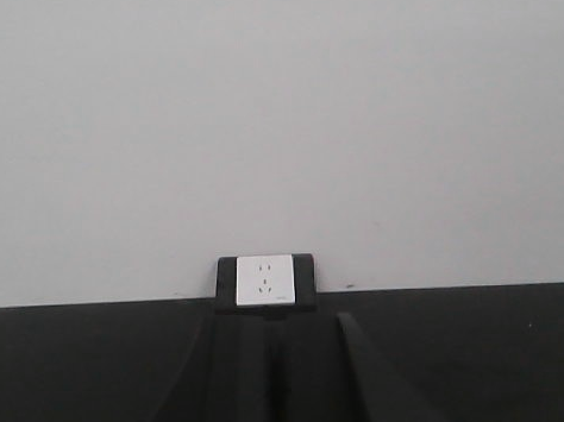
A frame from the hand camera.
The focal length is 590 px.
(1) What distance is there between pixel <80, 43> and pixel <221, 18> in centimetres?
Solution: 20.0 cm
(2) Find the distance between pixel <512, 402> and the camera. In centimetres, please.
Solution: 64.2 cm
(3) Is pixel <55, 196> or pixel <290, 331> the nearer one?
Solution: pixel <290, 331>
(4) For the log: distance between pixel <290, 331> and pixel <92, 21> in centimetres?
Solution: 79.4 cm
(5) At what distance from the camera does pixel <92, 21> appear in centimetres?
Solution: 80.3 cm
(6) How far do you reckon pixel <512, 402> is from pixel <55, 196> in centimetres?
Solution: 67.0 cm
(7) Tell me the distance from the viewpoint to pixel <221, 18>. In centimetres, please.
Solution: 80.1 cm
